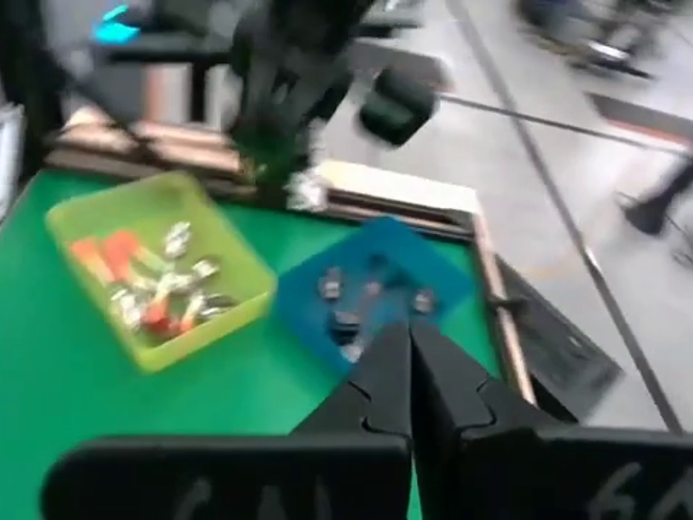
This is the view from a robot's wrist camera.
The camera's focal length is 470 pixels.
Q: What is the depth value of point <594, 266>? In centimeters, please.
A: 236.9 cm
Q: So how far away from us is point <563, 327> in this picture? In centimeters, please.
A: 117.6 cm
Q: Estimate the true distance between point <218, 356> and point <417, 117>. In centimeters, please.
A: 40.6 cm
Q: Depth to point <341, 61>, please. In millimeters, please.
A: 322 mm
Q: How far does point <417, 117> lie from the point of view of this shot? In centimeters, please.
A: 33.5 cm
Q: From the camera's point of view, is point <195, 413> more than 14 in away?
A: Yes
